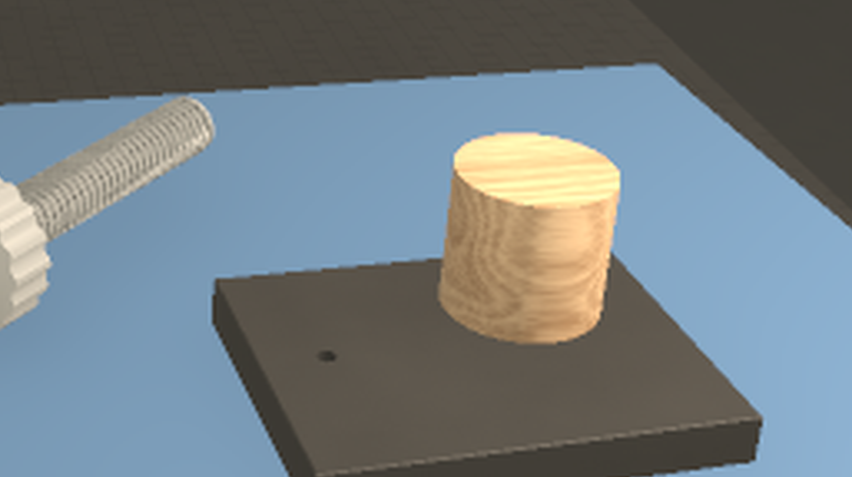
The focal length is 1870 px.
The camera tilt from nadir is 62°.
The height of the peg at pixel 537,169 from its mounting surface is 1.7 inches.
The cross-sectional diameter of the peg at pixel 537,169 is 1.9 inches.
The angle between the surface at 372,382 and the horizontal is 0°.
